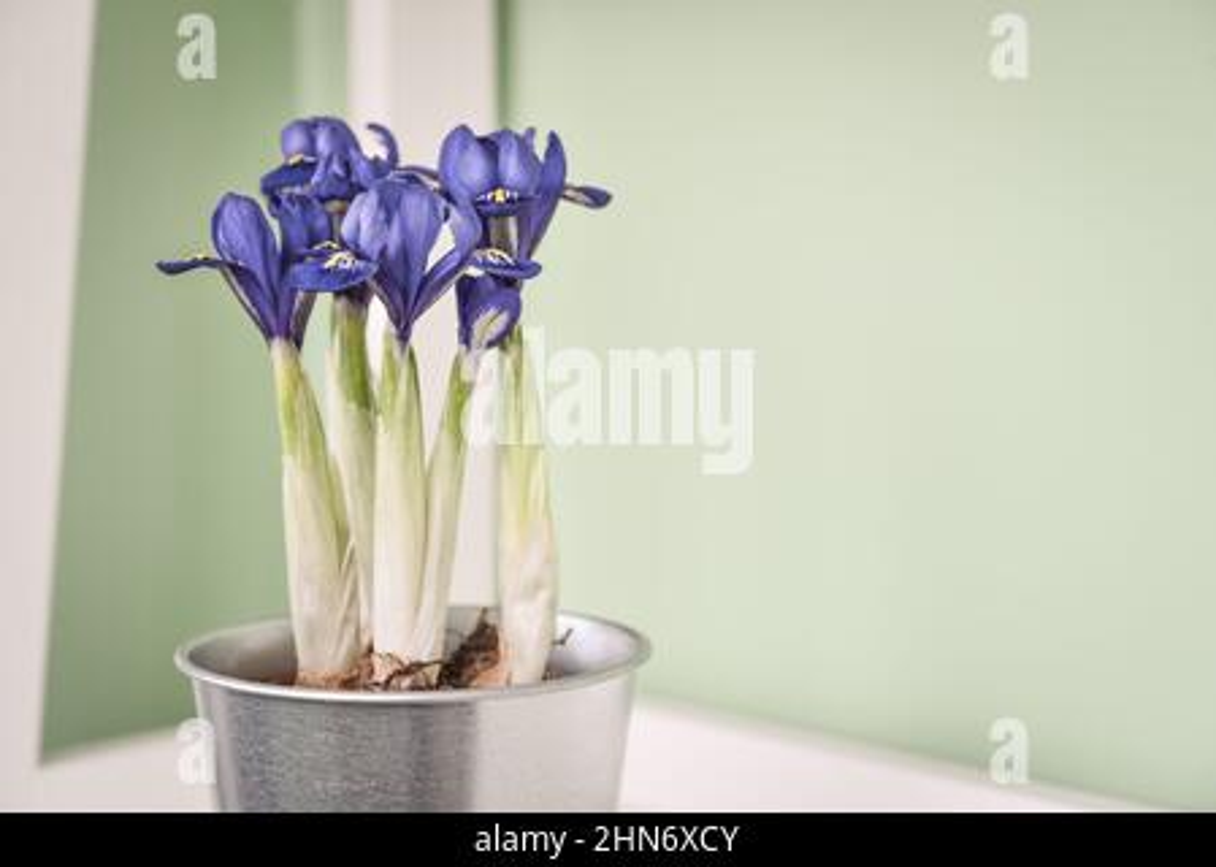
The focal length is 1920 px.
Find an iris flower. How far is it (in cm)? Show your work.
Pixel: (491, 323)
Opposite edges: (502, 134), (529, 681)
Size in pixels = sqrt((529 - 502)^2 + (681 - 134)^2) = 548 px
True size: about 14.2 cm
Distance = focal length * true size / size in pixels = 1920 * 14.2 / 548 = 49.8 cm
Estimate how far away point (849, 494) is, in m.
0.621
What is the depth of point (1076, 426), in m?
0.567
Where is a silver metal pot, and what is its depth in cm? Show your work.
Pixel: (415, 732)
Opposite edges: (199, 711), (626, 732)
Size in pixels = sqrt((626 - 199)^2 + (732 - 711)^2) = 428 px
True size: about 10.5 cm
Distance = focal length * true size / size in pixels = 1920 * 10.5 / 428 = 47.1 cm
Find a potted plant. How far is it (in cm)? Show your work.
Pixel: (402, 502)
Opposite edges: (380, 128), (423, 806)
Size in pixels = sqrt((423 - 380)^2 + (806 - 128)^2) = 679 px
True size: about 17.4 cm
Distance = focal length * true size / size in pixels = 1920 * 17.4 / 679 = 49.2 cm
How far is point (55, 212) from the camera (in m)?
0.608
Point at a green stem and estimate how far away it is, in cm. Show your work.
Pixel: (524, 524)
Opposite edges: (518, 329), (529, 681)
Size in pixels = sqrt((529 - 518)^2 + (681 - 329)^2) = 352 px
True size: about 9.1 cm
Distance = focal length * true size / size in pixels = 1920 * 9.1 / 352 = 49.6 cm
